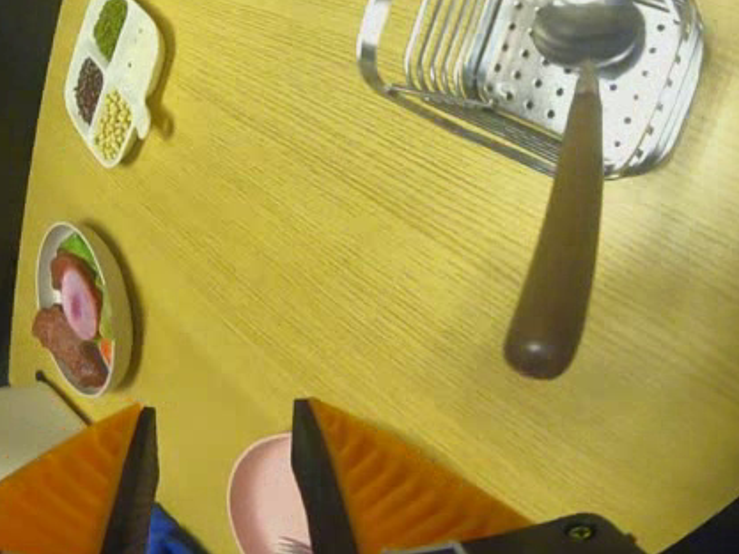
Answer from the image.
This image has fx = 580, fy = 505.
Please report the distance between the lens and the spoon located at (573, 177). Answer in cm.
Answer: approximately 12.1 centimeters
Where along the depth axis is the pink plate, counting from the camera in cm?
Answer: approximately 36.6 centimeters
